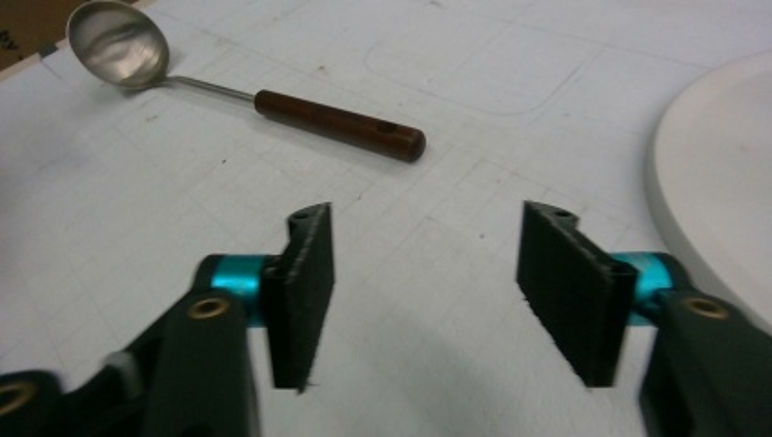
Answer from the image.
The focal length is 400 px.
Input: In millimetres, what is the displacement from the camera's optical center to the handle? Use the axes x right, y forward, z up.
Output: (6, 219, 42)
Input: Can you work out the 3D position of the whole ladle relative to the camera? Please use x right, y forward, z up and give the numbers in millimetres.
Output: (-220, 324, 141)
